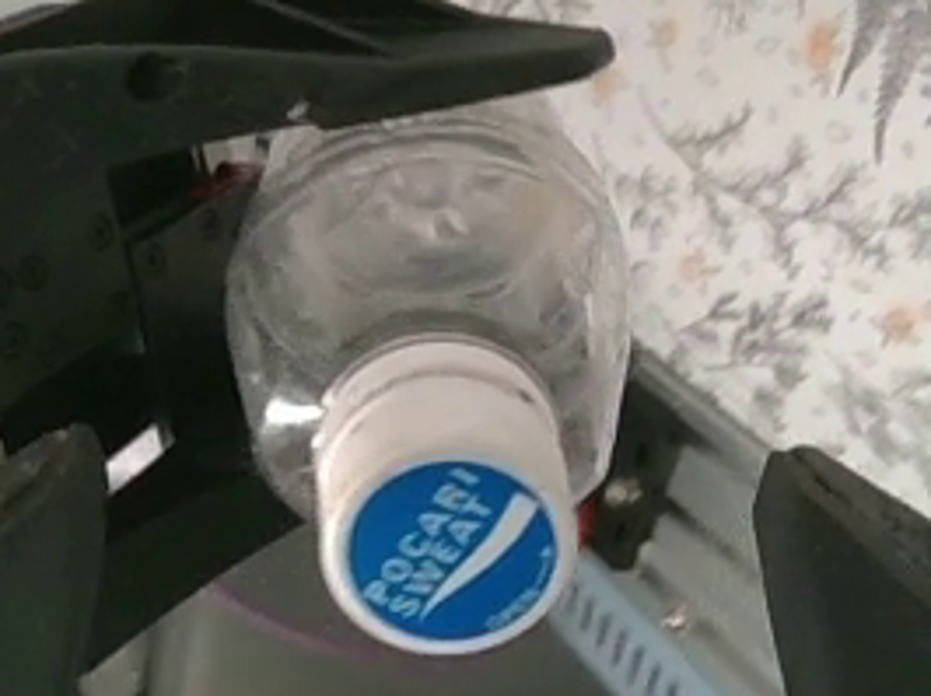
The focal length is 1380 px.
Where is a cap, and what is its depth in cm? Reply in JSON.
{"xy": [442, 470], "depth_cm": 15.2}
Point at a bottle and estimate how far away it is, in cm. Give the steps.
Position in the image: (425, 278)
Endpoints: (247, 411), (628, 356)
Size in pixels = √((628 − 247)² + (411 − 356)²) = 385 px
Actual size ≈ 5.7 cm
Distance from the camera = focal length × actual size / size in pixels = 1380 × 5.7 / 385 = 20.4 cm
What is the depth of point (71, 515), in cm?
13.5
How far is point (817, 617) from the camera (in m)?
0.12
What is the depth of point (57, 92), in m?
0.21
